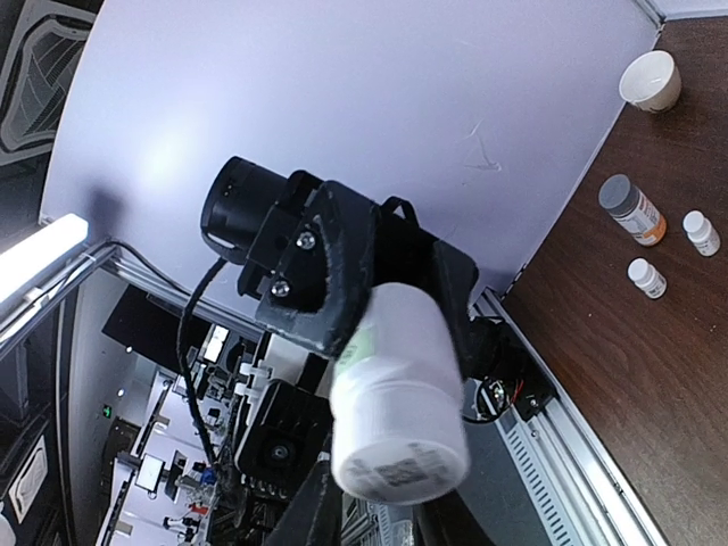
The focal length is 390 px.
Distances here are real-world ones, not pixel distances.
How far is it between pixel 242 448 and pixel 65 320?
4549 mm

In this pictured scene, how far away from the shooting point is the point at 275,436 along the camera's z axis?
162 mm

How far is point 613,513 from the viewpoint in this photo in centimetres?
32.0

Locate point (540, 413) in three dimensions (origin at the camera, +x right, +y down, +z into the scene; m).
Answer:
(0.252, 0.211, 0.504)

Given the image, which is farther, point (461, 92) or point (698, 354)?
point (461, 92)

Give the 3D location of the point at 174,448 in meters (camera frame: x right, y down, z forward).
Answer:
(-1.849, 1.695, 3.075)

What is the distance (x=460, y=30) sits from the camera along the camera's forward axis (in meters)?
0.56

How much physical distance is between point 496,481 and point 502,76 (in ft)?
2.22

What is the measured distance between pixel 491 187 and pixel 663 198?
31.9cm

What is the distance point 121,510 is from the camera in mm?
2458

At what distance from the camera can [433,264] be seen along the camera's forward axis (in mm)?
149

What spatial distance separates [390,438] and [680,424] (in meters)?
0.44

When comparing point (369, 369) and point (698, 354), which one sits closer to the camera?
point (369, 369)

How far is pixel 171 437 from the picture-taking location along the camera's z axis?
3188 millimetres

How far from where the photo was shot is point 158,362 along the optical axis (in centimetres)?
74.7

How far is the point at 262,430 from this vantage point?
161 mm

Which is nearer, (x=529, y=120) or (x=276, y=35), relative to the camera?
(x=276, y=35)
